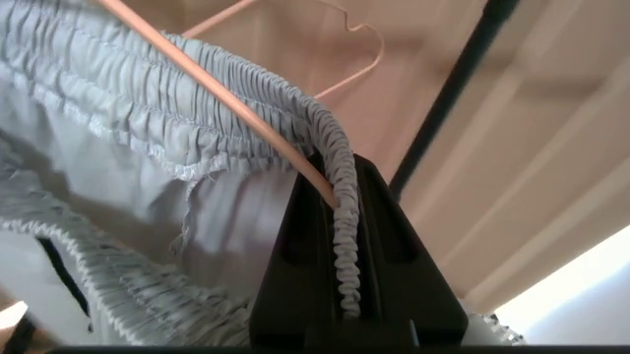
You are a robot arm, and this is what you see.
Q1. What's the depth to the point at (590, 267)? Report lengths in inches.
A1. around 33.2 in

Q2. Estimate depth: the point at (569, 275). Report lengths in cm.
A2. around 88.9 cm

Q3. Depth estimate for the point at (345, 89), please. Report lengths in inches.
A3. around 21.6 in

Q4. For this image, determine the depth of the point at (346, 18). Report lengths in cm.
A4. around 44.4 cm

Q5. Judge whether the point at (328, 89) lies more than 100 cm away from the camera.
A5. no

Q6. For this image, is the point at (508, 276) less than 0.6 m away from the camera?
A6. no

